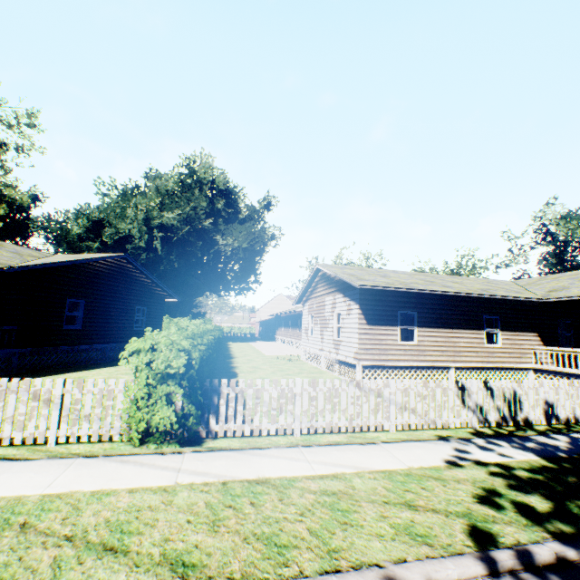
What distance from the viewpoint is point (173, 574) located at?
281cm

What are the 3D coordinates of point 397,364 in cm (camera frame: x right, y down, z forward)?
(508, 354, 1373)

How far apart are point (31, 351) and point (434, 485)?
17.0 metres

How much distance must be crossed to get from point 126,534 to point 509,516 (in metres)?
4.90

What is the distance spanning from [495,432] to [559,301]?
12315 mm

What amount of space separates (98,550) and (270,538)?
5.98ft

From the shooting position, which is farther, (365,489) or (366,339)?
(366,339)

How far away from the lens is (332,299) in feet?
56.5

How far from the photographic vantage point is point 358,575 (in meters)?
2.88

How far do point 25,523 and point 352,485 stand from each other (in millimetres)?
4253

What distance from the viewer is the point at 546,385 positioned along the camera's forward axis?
28.0ft

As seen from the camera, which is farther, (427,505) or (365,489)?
(365,489)

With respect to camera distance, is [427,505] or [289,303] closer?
[427,505]

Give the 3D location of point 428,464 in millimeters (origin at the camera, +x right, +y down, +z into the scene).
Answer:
(2573, 3247, 5398)

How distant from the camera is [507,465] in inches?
216

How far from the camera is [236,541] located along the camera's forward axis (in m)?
3.27

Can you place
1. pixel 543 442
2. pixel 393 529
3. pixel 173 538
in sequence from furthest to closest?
pixel 543 442
pixel 393 529
pixel 173 538

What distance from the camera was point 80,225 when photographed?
36062 mm

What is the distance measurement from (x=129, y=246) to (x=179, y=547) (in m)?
38.8

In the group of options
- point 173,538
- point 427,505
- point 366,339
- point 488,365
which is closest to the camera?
point 173,538

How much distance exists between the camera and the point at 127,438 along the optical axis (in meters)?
5.88

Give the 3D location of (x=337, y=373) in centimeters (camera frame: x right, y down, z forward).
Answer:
(261, 460, 1591)

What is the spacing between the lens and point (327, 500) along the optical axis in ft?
13.5
